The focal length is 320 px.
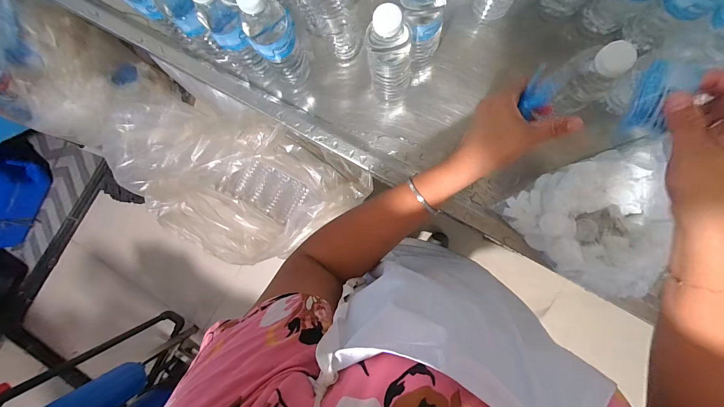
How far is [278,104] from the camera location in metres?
0.517

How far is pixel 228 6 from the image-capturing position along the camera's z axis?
39.9 cm

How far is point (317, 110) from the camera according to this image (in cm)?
52.8

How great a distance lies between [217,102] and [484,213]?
0.791 meters

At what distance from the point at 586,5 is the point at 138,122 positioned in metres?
0.965

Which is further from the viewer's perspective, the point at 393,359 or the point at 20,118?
the point at 20,118

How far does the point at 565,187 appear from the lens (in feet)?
1.357

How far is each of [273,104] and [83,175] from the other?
159.6cm

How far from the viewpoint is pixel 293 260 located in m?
0.364

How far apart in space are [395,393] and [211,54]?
553mm

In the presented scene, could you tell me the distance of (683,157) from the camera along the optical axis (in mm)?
258

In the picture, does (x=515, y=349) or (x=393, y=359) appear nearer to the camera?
(x=393, y=359)

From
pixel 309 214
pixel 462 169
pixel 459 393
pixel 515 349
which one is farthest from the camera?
pixel 309 214

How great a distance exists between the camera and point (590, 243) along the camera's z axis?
0.440 meters

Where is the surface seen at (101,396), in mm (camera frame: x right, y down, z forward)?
(-706, 523, 860)

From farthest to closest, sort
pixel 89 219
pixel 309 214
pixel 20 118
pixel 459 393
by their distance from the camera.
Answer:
1. pixel 89 219
2. pixel 20 118
3. pixel 309 214
4. pixel 459 393

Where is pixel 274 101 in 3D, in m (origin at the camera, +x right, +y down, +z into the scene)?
(-0.144, -0.169, 0.522)

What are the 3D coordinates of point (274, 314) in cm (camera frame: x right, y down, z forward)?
(-7.3, 9.3, 26.6)

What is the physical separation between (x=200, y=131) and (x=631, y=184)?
91.3 centimetres

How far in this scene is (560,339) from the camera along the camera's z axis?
1215 millimetres

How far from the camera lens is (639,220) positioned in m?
0.430

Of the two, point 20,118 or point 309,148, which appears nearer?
point 309,148

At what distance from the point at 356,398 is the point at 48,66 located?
1390 millimetres
